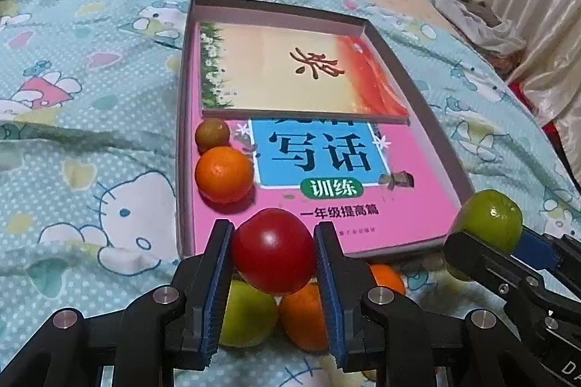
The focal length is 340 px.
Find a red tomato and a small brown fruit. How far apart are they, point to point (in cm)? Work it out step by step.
Red tomato: at (273, 251), depth ≈ 10.4 cm
Small brown fruit: at (213, 135), depth ≈ 23.2 cm
Difference across the image ≈ 5.9 cm
Depth difference = 23.2 − 10.4 = 12.8 cm
Straight-line distance = √(difference across the image² + depth difference²) = √(5.9² + 12.8²) = 14.1 cm
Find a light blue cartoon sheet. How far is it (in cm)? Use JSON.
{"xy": [9, 152], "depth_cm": 19.2}
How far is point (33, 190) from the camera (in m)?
0.19
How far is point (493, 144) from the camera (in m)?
0.34
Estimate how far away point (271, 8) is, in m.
0.38
